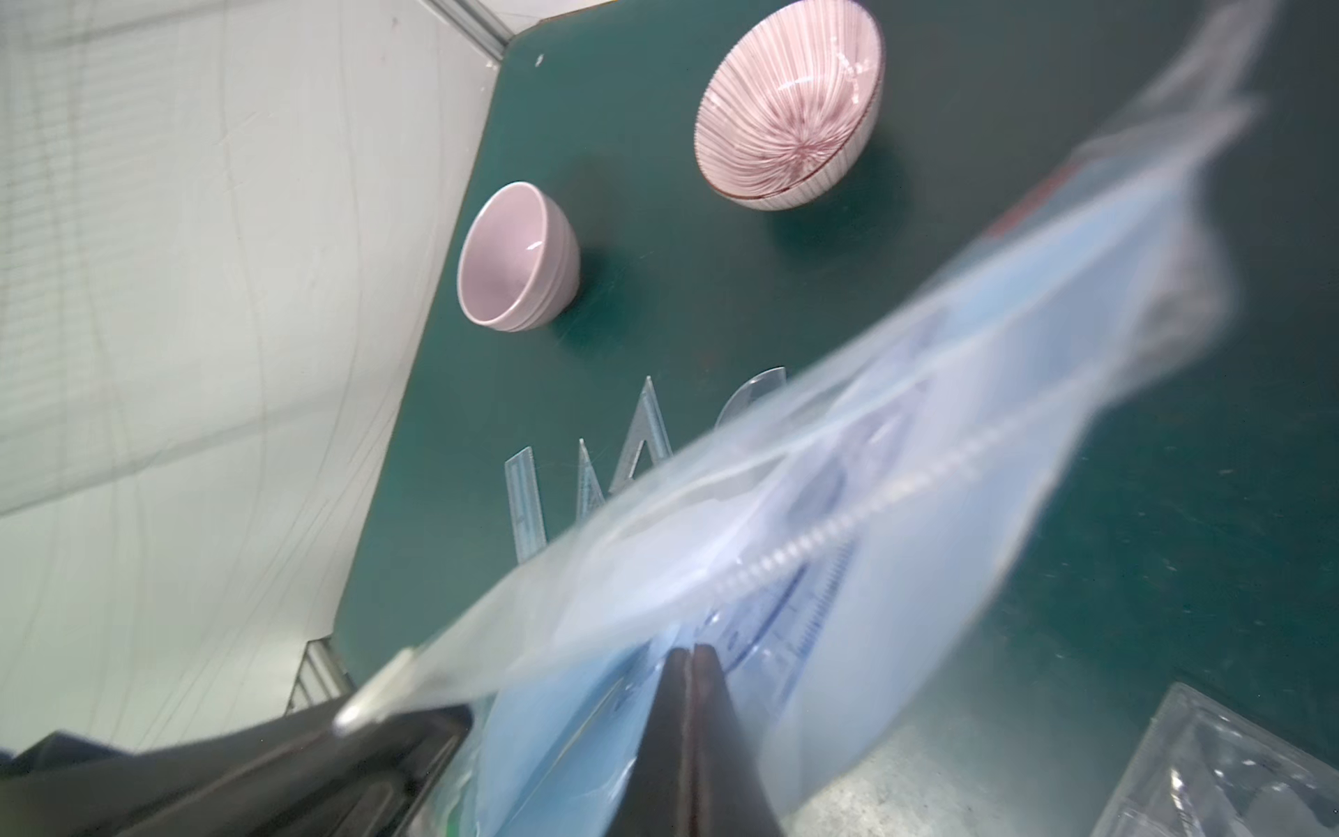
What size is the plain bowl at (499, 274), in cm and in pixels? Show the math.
Real span ≈ 11.7 cm
Opposite edges: (518, 181), (518, 330)
Apparent span = 330 − 181 = 149 px
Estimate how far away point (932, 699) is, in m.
0.23
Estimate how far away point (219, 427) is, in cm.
46.5
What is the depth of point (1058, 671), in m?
0.20
